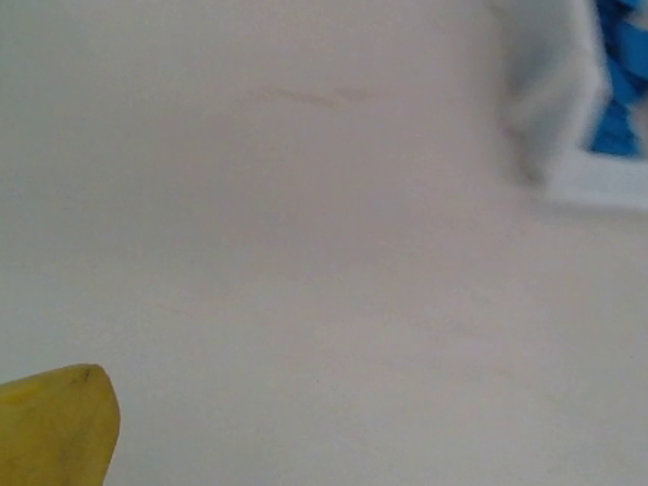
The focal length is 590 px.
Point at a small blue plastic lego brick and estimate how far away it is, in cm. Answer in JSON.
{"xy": [641, 53], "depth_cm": 37.1}
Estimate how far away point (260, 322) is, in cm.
25.6
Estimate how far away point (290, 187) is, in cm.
28.5
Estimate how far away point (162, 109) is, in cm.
27.5
